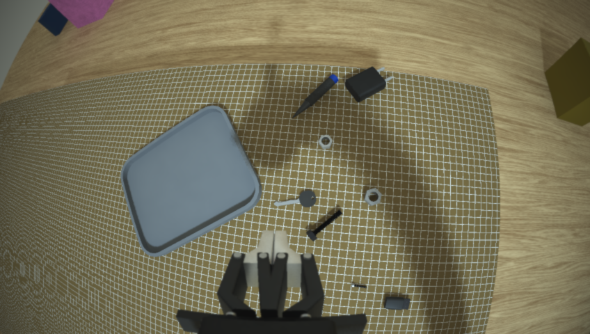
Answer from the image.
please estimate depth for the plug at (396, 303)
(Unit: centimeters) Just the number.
27.0
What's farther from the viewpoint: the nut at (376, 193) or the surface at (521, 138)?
surface at (521, 138)
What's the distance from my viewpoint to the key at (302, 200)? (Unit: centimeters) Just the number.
32.2
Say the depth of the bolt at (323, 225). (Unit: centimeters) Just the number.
30.5
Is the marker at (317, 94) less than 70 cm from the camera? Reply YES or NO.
YES.
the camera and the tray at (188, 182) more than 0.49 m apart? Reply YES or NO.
NO.
